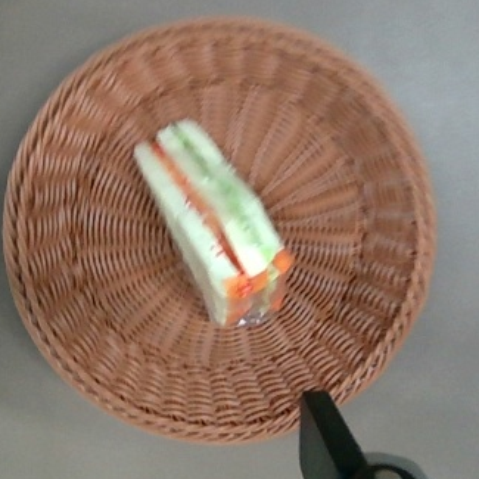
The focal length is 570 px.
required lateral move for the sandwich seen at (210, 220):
right
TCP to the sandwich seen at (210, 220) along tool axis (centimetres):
17.2
